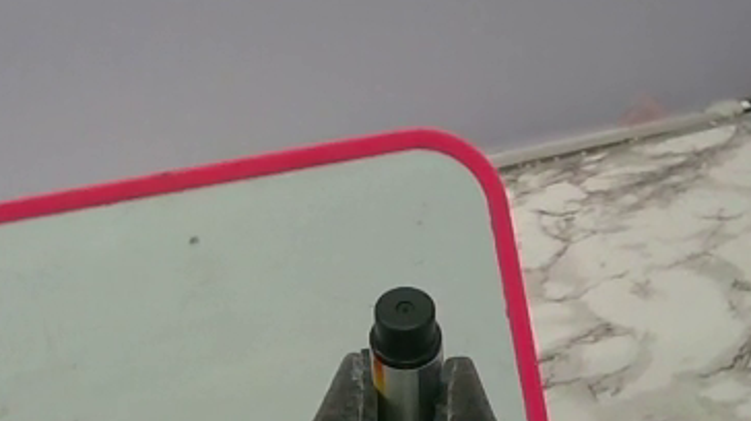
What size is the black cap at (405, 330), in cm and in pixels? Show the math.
Real size ~ 1.2 cm
Edge pixels: (405, 287), (405, 368)
Size in pixels = 368 - 287 = 81 px
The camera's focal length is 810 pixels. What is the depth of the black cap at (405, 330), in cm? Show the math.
Depth = focal length * real size / size in pixels = 810 * 1.2 / 81 = 12.0 cm
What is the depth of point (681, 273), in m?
0.517
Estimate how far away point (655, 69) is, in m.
0.648
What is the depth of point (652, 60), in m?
0.644
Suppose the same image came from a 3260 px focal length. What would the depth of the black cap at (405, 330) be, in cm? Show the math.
Depth = focal length * real size / size in pixels = 3260 * 1.2 / 81 = 48.3 cm
